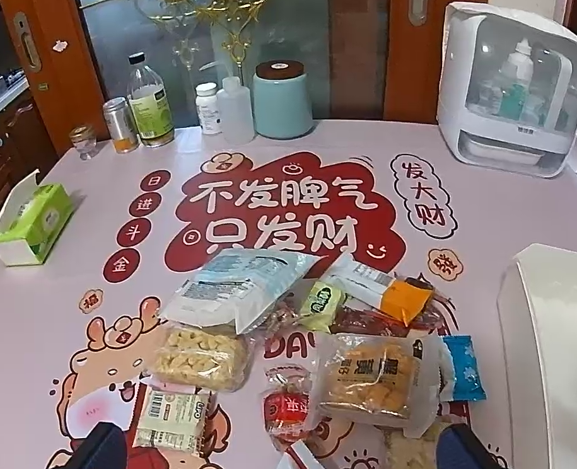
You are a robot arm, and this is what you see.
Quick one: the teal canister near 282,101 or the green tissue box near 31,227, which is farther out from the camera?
the teal canister

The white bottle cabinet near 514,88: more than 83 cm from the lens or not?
nope

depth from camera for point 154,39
approximately 69.5 cm

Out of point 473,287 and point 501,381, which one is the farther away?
point 473,287

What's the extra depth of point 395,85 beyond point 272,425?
approximately 44.3 cm

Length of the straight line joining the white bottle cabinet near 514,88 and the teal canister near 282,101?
approximately 40.9 cm

